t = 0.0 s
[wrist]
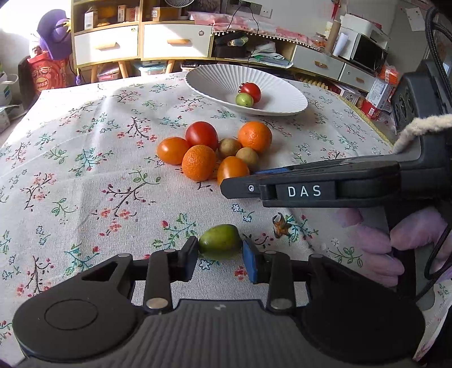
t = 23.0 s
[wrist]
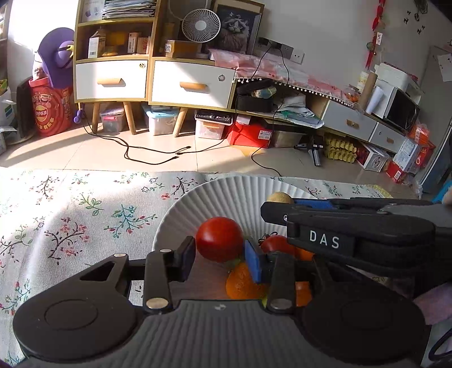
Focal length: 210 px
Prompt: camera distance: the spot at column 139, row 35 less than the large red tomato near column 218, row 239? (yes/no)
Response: no

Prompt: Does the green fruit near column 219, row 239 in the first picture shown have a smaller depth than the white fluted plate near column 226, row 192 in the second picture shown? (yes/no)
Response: yes

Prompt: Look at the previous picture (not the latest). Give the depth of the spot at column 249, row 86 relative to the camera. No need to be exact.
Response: 0.30 meters

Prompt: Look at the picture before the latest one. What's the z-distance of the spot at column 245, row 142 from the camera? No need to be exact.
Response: 0.22 meters

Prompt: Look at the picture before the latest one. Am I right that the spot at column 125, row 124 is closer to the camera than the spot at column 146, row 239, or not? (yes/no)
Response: no

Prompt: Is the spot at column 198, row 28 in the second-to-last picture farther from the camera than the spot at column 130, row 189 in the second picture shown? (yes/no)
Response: yes

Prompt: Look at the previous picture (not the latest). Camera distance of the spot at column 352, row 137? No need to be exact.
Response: 0.32 meters

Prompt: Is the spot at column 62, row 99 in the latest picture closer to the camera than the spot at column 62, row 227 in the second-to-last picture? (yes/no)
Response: no

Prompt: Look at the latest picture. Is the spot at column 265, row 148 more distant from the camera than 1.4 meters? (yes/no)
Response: no

